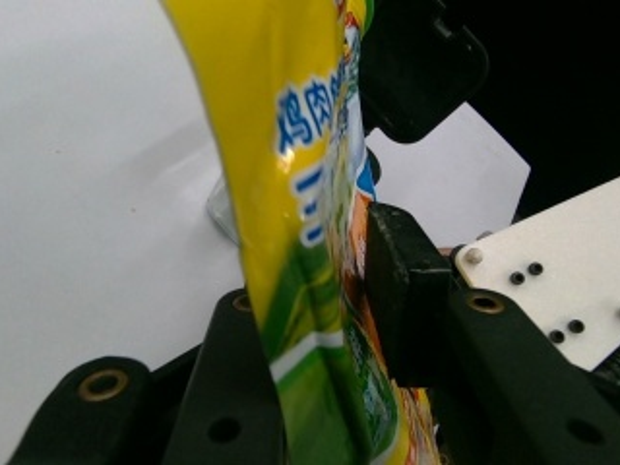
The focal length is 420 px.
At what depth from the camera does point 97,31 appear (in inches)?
12.10

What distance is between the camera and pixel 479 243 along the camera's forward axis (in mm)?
148

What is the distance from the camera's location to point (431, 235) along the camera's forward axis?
38.7 centimetres

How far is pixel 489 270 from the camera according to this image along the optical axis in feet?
0.47

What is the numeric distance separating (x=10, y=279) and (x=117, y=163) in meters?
0.10

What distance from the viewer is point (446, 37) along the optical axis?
0.740 ft

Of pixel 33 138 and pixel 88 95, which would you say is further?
pixel 88 95

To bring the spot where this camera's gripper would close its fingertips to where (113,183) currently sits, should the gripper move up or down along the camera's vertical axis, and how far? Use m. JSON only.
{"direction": "up", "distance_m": 0.034}

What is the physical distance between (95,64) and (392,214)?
28.8cm

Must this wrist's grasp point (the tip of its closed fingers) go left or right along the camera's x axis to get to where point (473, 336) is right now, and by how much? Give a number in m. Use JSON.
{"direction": "right", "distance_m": 0.019}

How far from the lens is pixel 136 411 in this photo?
5.4 cm

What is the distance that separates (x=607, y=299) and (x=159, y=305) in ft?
0.71

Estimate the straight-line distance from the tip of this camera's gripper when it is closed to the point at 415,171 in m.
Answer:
0.32

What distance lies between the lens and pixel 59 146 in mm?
258

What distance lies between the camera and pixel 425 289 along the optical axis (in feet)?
0.24

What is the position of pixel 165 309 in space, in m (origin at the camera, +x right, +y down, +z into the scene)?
(-0.086, 0.046, 0.249)

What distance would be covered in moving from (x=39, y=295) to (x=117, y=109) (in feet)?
0.45

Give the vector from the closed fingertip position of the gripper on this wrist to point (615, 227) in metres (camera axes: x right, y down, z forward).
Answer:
(0.096, -0.004, 0.031)

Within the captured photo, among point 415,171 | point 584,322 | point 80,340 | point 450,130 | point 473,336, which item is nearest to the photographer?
point 473,336

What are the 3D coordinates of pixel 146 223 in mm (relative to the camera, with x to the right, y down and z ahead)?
(-104, -6, 265)

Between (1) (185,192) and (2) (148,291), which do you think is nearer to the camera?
(2) (148,291)

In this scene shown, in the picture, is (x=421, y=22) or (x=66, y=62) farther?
(x=66, y=62)

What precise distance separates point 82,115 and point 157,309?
14.0 cm

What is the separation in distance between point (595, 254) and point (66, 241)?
0.834ft

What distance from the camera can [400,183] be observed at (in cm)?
39.6

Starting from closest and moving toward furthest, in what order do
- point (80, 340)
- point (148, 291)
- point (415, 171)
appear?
point (80, 340), point (148, 291), point (415, 171)

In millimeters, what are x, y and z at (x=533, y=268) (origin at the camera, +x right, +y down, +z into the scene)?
(75, 12, 142)
